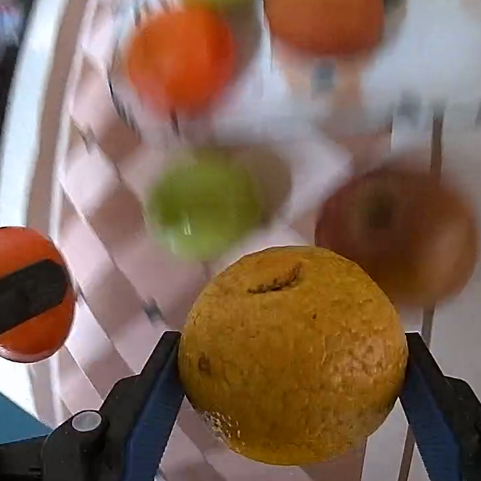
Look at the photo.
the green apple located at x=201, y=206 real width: 55 millimeters
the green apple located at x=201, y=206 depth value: 189 millimeters
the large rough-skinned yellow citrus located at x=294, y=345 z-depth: 89 millimeters
